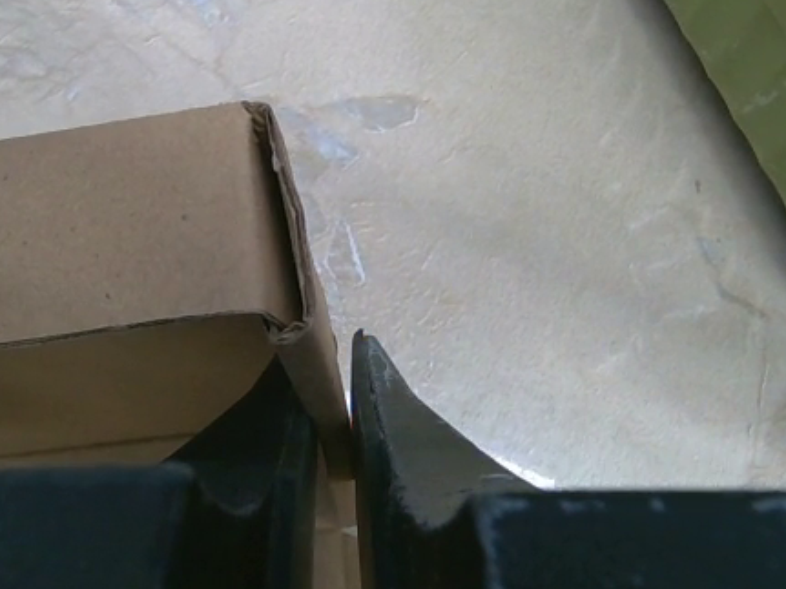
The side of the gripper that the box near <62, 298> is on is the left.
